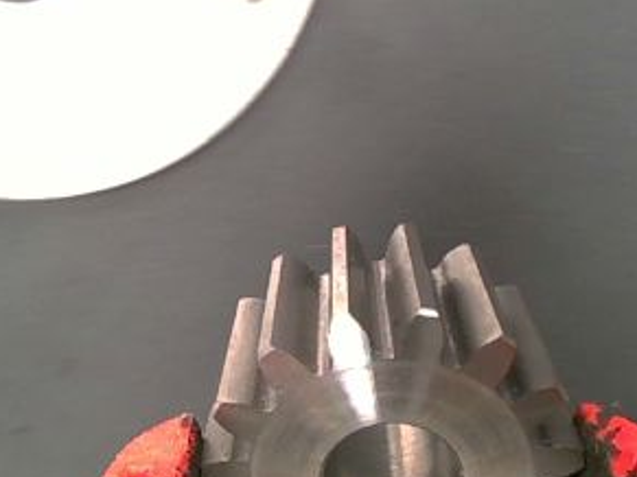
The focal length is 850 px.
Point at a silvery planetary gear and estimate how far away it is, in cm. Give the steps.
Position in the image: (390, 421)
Endpoints: (220, 387), (580, 464)
Apparent span = √((580 - 220)² + (464 - 387)²) = 368 px
Actual span ≈ 3.9 cm
Distance from the camera = focal length × actual span / apparent span = 850 × 3.9 / 368 = 9.0 cm
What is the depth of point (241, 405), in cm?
8.8
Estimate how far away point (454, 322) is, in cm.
9.2
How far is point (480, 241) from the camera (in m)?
0.193
